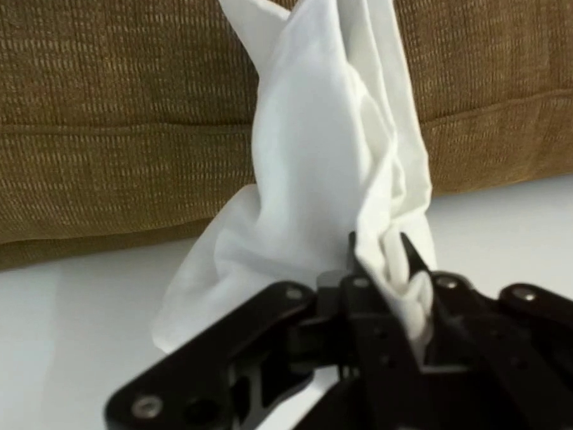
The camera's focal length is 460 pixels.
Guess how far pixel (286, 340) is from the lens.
11.4 cm.
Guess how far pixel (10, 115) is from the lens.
32.7 cm.
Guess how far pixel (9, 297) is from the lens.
45.6 cm.
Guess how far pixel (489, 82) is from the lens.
41.6 cm.
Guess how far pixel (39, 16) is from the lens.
31.3 cm.
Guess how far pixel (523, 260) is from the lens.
56.3 cm.
